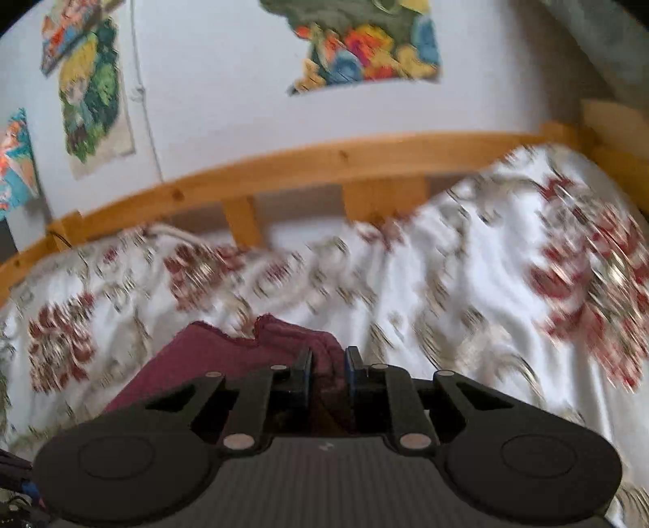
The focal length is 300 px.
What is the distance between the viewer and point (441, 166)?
354 mm

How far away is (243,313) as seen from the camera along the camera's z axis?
1.117 ft

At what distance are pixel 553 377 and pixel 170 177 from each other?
2.066 ft

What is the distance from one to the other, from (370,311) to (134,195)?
48.1 centimetres

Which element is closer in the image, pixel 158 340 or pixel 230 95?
pixel 158 340

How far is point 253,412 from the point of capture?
2.54 inches

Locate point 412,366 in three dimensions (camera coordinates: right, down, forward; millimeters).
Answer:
(66, 66, 224)

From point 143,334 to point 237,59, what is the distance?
0.452 metres

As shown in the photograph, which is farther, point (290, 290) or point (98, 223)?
point (98, 223)

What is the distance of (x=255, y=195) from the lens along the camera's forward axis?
0.444 meters

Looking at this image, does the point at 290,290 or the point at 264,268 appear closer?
the point at 290,290

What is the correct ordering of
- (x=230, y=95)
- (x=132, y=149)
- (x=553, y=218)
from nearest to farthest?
(x=553, y=218)
(x=230, y=95)
(x=132, y=149)

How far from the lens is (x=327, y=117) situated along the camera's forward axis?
1.347 ft

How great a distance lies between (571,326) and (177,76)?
63.9 centimetres

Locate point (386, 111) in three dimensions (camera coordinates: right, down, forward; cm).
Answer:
(8.6, -25.3, 39.1)

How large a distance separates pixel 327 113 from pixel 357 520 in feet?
1.549

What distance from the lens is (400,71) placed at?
1.164 feet

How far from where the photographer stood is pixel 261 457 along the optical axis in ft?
0.172

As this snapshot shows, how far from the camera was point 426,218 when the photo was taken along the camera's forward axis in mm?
317

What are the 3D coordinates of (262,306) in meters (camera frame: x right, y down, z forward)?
(-0.077, 0.028, 0.346)

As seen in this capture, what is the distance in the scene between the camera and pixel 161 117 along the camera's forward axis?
17.28 inches

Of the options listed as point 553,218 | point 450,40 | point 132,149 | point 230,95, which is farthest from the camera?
point 132,149

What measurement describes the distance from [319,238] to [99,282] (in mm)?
385
